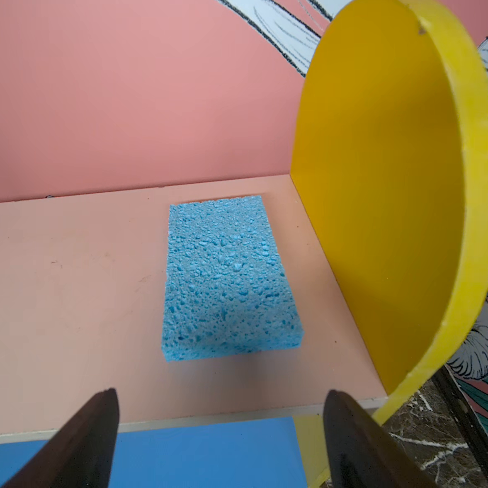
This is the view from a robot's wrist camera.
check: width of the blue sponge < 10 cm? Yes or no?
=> yes
